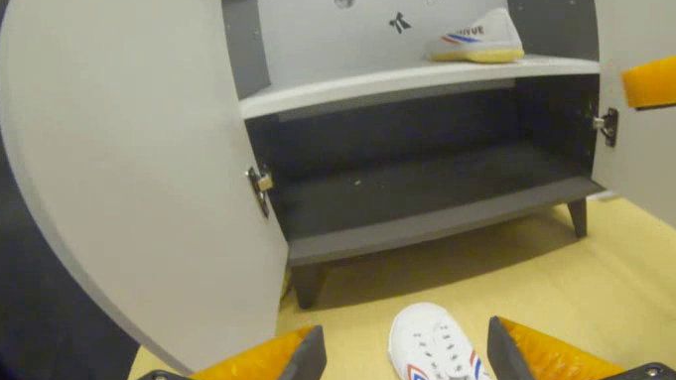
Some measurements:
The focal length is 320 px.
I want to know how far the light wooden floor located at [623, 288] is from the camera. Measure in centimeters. ~28.9 cm.
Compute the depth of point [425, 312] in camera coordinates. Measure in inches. ~13.5 in.
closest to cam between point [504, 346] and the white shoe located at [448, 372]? Point [504, 346].
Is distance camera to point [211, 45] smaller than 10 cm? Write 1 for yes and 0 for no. 0
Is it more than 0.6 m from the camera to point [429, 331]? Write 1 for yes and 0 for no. 0
